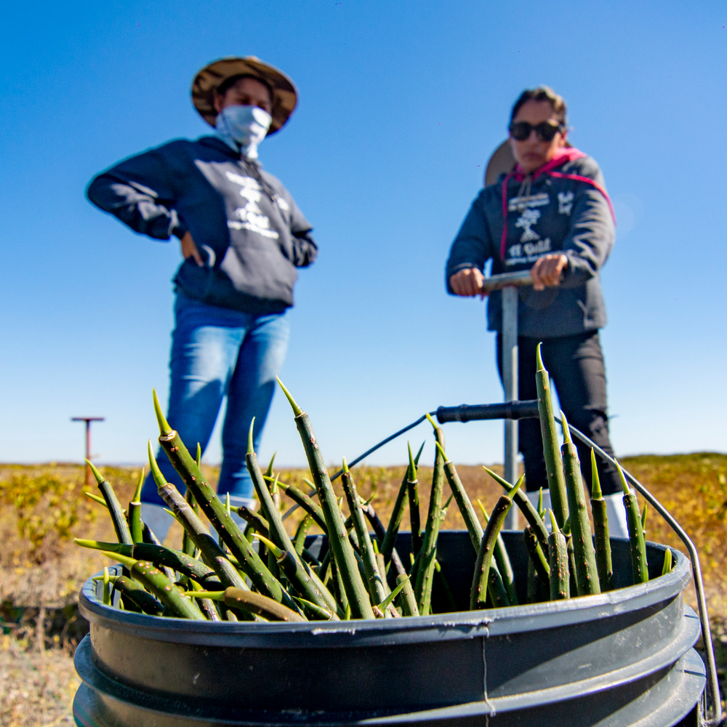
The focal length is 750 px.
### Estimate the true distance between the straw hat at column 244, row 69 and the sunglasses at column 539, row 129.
0.97 m

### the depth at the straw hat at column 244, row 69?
2.45 m

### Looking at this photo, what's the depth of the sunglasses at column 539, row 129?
2.30 m

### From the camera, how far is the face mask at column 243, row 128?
2.39 m

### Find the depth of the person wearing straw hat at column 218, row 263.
2.12 m

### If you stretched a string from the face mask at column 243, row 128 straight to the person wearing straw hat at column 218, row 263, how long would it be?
0.54 m

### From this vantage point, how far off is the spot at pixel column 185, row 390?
2.01 m

